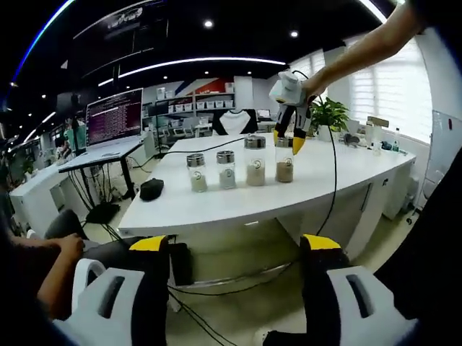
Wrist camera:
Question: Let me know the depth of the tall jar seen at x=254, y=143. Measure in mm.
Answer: The depth is 363 mm.

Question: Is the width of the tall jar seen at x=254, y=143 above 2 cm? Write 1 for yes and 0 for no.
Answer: 1

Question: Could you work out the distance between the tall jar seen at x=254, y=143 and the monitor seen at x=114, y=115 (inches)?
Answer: Looks like 25.7 in.

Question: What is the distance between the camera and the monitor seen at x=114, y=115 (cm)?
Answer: The depth is 50.0 cm.

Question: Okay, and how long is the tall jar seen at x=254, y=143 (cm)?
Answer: around 12.7 cm

